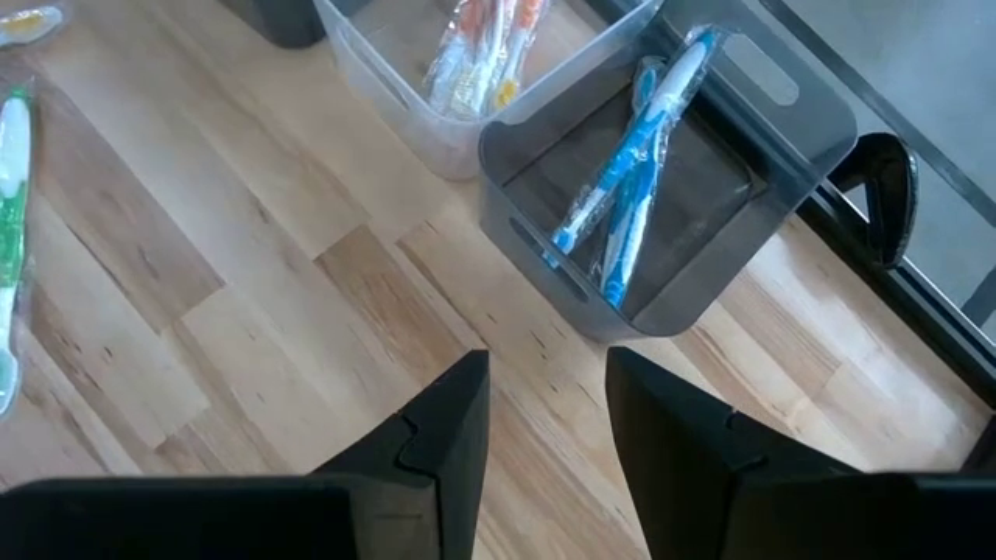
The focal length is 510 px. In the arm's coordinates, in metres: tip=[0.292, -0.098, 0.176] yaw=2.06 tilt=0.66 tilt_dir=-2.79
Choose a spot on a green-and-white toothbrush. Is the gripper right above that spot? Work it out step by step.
Green-and-white toothbrush: pixel (16, 114)
Going straight down, the gripper lands at: (491, 407)
Gap right in the picture: about -0.272 m
Gap up in the picture: about 0.157 m
Picture right, in the arm's axes = (cos(yaw), sin(yaw)) = (cos(2.06), sin(2.06)) = (-0.470, 0.883)
Picture up, in the arm's axes = (-sin(yaw), cos(yaw)) = (-0.883, -0.470)
Move = gap right * picture right + gap up * picture up = -0.272 * (-0.470, 0.883) + 0.157 * (-0.883, -0.470) = (-0.011, -0.314) m
New position = tip + move = (0.292, -0.098) + (-0.011, -0.314) = (0.281, -0.412) m
Distance to move = sqrt((-0.011)^2 + (-0.314)^2) = 0.314 m
Lined up (within 0.02 m)? 0.314 >= 0.02, so no
